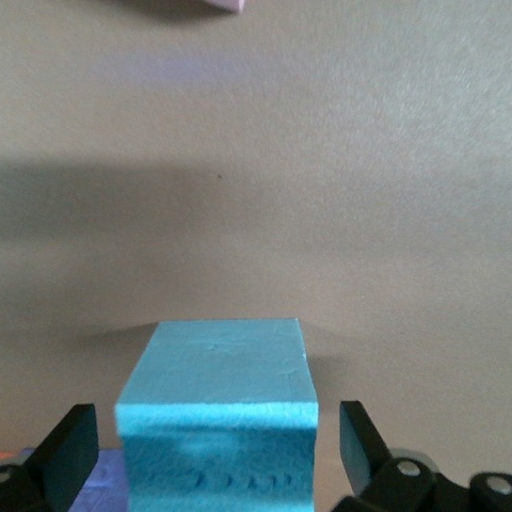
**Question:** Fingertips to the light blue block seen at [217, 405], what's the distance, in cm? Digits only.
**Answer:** 5.2

